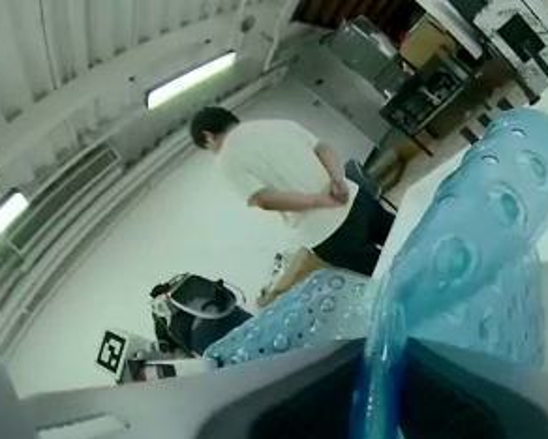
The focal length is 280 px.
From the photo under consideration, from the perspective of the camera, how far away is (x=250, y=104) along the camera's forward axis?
17.293 ft

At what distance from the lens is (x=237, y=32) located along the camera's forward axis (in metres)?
3.42

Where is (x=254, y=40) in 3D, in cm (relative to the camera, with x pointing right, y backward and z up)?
(-47.7, -423.4, 277.6)

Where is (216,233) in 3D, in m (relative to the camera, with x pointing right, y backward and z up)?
(-0.823, -4.341, -0.201)

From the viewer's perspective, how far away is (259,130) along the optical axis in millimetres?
1563

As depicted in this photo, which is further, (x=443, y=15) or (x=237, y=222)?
(x=237, y=222)

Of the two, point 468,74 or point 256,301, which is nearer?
point 468,74

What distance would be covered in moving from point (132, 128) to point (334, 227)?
3394 millimetres

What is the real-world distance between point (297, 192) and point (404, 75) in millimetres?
3255

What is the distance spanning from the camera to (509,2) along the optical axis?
1.68m

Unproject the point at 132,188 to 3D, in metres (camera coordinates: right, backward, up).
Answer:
(-1.833, -3.810, 0.373)

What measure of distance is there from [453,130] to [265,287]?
345.3 centimetres

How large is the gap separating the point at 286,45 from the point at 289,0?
4.599ft

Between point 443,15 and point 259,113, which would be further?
point 259,113

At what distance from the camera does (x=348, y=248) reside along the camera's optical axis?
1.50m

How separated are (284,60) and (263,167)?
4.46 m

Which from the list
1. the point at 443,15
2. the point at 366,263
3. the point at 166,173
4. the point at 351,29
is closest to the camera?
the point at 366,263

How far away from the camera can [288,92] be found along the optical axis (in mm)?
5625

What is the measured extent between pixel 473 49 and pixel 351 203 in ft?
10.68

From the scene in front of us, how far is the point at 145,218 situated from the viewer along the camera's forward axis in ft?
13.65

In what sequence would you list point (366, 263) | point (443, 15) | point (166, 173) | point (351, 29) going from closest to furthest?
point (366, 263) < point (443, 15) < point (351, 29) < point (166, 173)

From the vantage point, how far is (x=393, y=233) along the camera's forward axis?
142.8 centimetres

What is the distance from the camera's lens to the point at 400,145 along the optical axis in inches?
166.71
